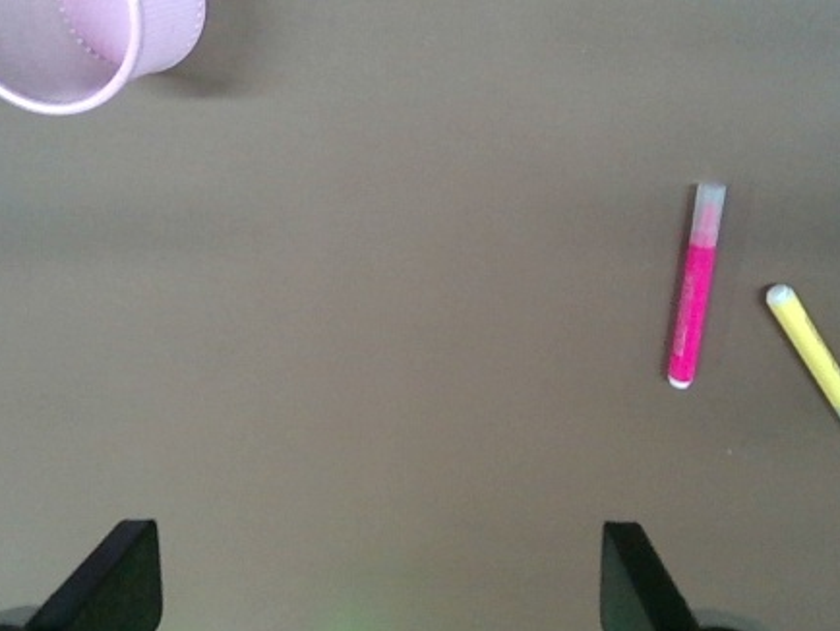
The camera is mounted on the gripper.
range to the pink cup from gripper tips - 37.2 centimetres
the pink marker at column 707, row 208 forward separation from fingertips along the tool axis - 27.4 centimetres
jaw alignment to the pink marker - 17.1 centimetres to the right / 8.3 centimetres up
